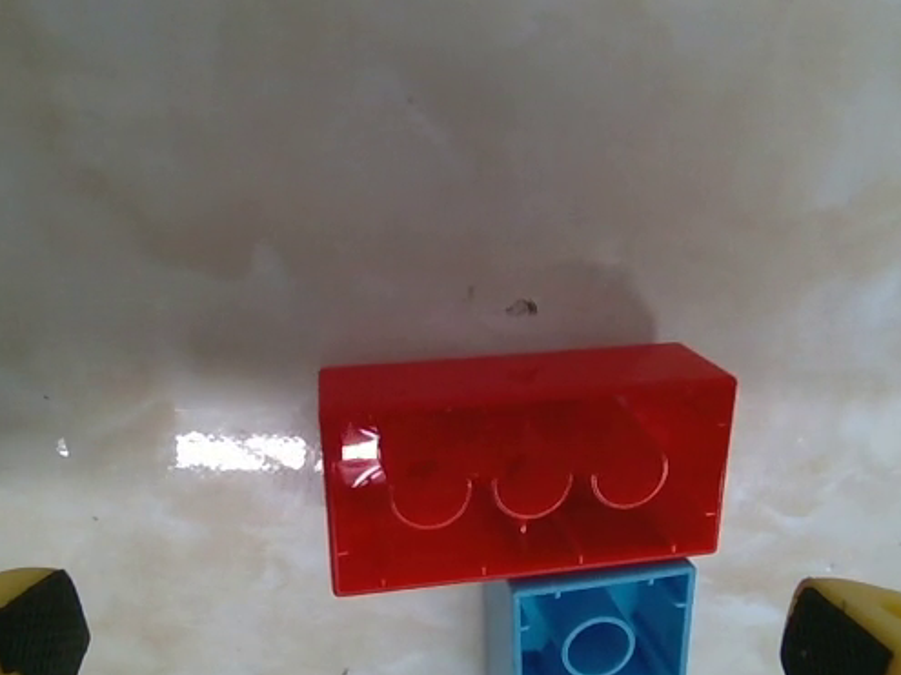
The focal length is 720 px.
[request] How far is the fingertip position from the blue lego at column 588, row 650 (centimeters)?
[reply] 4.8cm
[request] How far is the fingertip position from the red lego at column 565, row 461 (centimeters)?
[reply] 3.4cm
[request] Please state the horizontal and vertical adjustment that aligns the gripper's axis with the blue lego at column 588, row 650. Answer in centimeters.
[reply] 2.8cm right and 3.2cm down
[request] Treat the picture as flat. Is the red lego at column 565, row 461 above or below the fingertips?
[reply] above
